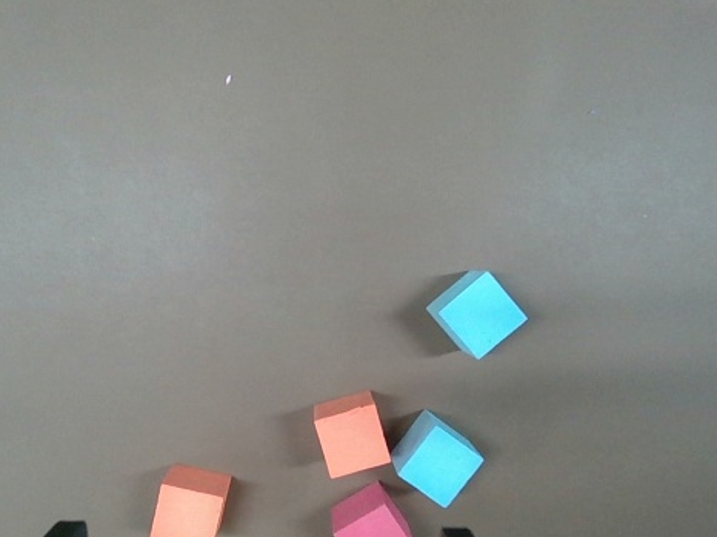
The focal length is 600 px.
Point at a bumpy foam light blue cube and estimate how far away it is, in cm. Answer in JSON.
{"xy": [476, 311], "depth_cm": 54.6}
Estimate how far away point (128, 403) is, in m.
0.62
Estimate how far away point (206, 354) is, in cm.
61.4
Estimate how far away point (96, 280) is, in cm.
60.3
